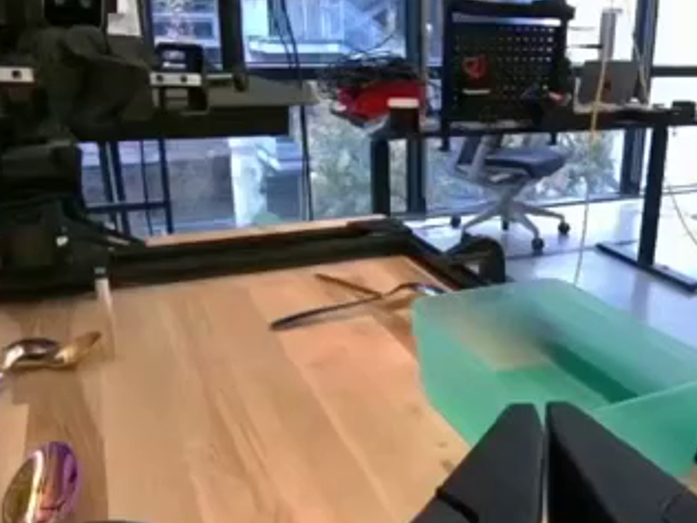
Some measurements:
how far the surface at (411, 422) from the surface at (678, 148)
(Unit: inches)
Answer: 177.5 inches
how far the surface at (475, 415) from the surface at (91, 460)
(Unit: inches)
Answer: 9.0 inches
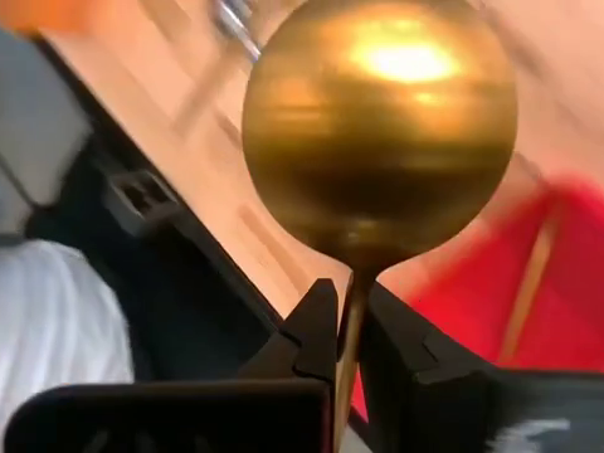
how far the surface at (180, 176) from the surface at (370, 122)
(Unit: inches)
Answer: 13.6 inches
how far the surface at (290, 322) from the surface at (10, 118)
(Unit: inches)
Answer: 96.0 inches
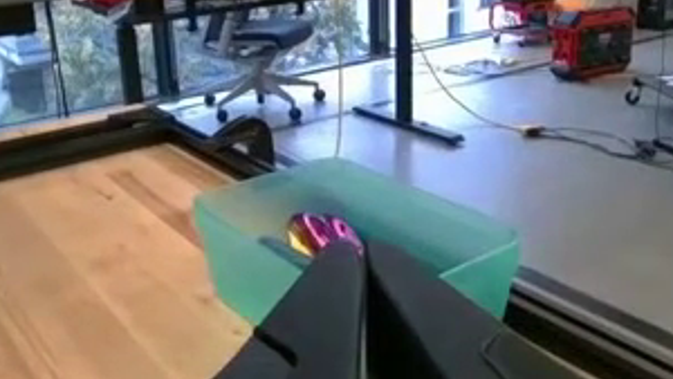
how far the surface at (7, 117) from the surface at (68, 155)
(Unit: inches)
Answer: 121.6 inches
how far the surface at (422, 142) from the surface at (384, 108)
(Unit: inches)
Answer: 21.7 inches
